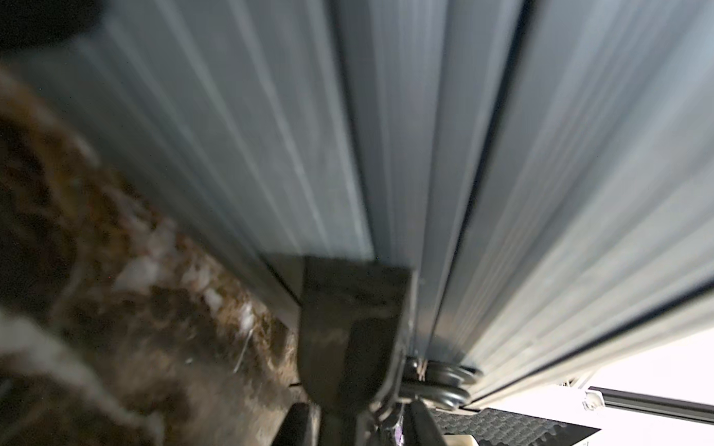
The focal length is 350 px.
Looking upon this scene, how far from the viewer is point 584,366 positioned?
3.33 inches

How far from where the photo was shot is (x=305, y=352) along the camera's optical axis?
0.221 feet

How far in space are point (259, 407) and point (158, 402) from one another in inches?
1.51

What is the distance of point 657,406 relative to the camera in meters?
0.766

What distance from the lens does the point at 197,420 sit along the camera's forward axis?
0.207ft

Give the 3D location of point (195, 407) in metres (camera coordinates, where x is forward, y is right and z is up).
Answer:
(0.063, -0.029, -0.032)

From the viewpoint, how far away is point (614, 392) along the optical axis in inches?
30.20

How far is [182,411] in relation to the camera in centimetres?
5.9

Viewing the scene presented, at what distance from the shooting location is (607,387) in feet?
2.486

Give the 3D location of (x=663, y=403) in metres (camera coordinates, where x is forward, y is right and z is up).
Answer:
(0.753, 0.666, -0.366)

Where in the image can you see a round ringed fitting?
(444,387)

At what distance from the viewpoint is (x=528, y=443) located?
0.440 meters
